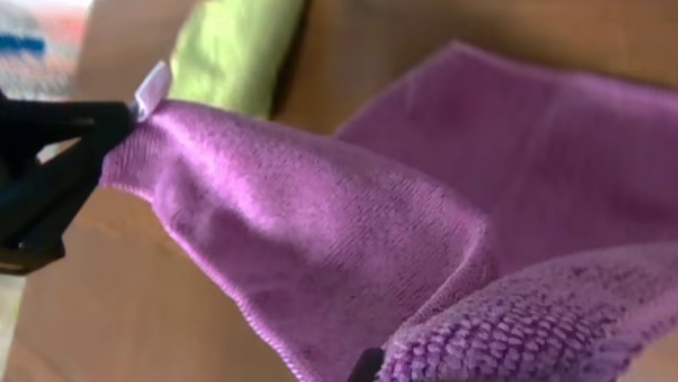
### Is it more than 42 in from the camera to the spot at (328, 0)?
No

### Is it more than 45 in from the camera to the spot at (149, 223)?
No

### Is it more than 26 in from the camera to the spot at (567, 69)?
No

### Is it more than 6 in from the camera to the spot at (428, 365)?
No

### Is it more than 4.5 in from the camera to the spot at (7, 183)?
Yes

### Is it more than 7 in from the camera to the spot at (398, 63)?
Yes

